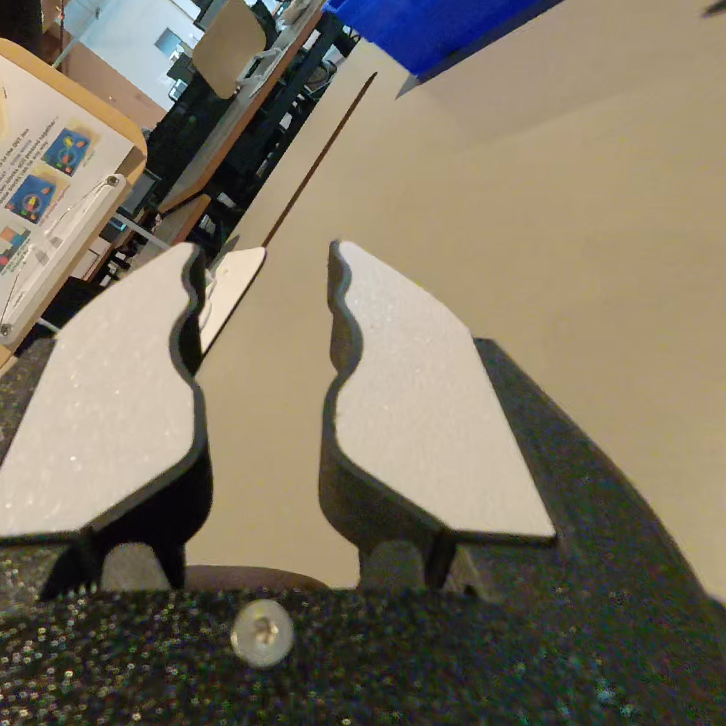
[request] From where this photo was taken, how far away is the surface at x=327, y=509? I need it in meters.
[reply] approximately 0.082 m
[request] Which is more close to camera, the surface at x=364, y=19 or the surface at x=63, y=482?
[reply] the surface at x=63, y=482
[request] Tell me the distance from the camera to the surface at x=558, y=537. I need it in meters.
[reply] approximately 0.073 m
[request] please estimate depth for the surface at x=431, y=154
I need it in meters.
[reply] approximately 0.342 m
